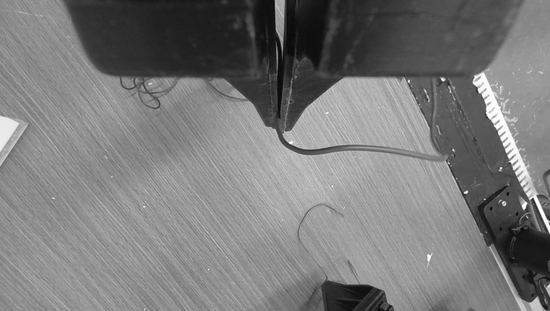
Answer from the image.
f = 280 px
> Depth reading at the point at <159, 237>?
~313 millimeters.
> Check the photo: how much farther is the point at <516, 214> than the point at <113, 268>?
~145 millimeters.
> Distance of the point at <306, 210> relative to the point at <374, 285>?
~155 millimeters.
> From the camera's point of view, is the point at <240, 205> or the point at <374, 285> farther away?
The point at <374, 285>.
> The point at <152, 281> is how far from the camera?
~314 millimeters.
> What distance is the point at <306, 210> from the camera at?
~359 millimeters.
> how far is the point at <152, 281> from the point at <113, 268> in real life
~44 millimeters.
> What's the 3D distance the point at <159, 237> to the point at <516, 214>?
~537 millimeters.
